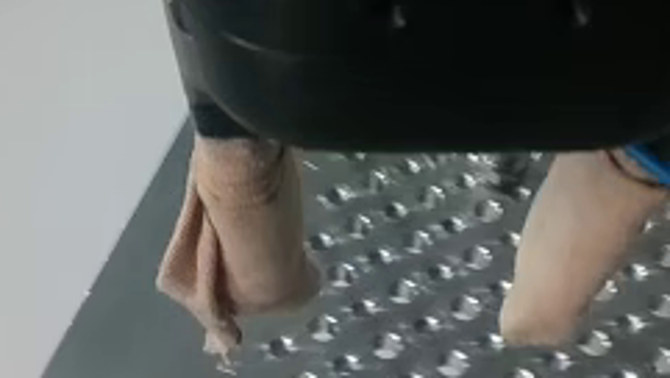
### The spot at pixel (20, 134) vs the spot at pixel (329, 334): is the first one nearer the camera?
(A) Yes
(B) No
B

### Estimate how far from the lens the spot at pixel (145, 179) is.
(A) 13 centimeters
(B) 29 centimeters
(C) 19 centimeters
B

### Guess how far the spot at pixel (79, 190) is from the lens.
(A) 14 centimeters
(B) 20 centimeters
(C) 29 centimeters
C

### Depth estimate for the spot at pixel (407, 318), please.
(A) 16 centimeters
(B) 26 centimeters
B

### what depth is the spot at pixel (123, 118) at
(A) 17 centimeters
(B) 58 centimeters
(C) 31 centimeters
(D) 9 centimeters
C

